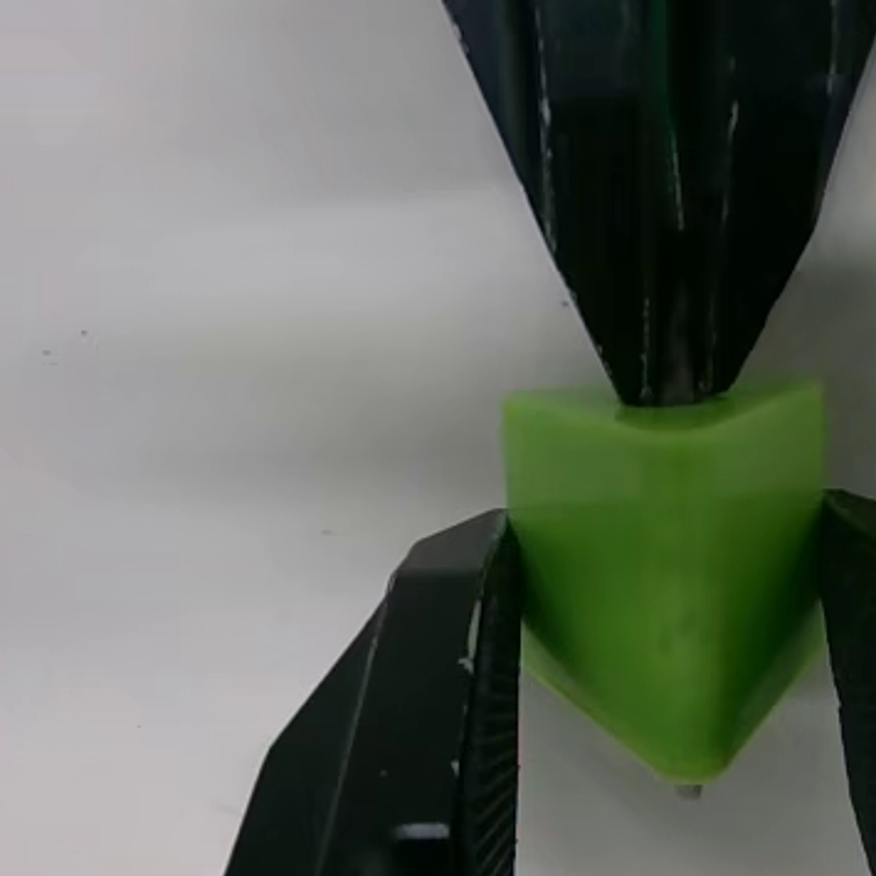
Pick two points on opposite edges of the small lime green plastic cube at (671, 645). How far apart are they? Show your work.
Actual span ≈ 3.1 cm
Endpoints: (664, 409), (675, 779)
Span in the image = √((675 - 664)² + (779 - 409)²) = 370 px
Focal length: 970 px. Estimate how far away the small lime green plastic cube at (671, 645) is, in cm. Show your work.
Depth = focal length × actual span / span in the image = 970 × 3.1 / 370 = 8.1 cm
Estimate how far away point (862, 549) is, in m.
0.082
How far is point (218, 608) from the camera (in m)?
0.108
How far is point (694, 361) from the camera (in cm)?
8.4
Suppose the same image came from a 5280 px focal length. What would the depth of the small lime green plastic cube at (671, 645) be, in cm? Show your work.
Depth = focal length × actual span / span in the image = 5280 × 3.1 / 370 = 44.2 cm
